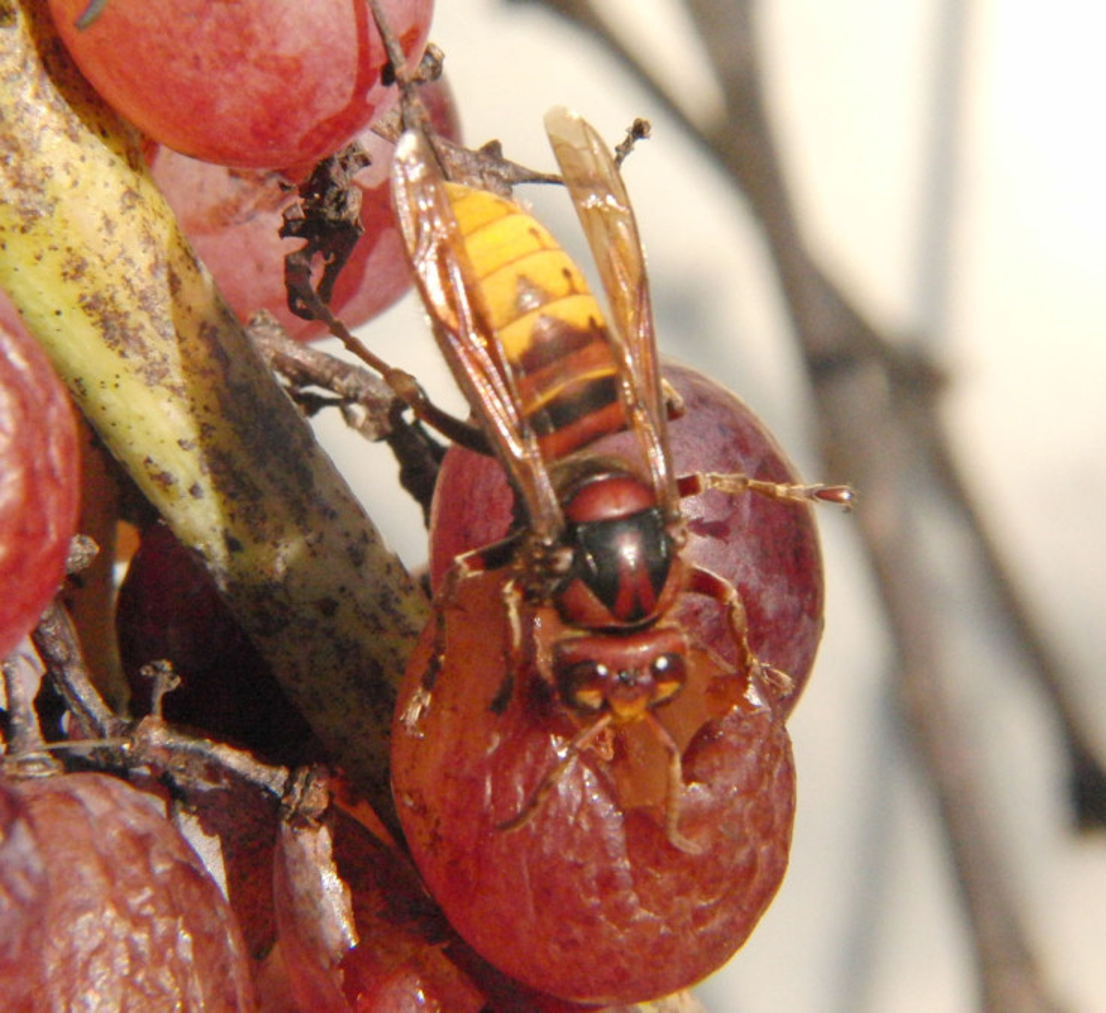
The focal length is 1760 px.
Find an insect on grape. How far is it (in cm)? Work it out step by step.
Pixel: (555, 433)
Edge pixels: (549, 114), (681, 848)
Size in pixels = sqrt((681 - 549)^2 + (848 - 114)^2) = 746 px
Actual size ≈ 3.2 cm
Depth = focal length * actual size / size in pixels = 1760 * 3.2 / 746 = 7.5 cm
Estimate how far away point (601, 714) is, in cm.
6.3
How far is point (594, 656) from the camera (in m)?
0.067
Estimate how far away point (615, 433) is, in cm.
7.8
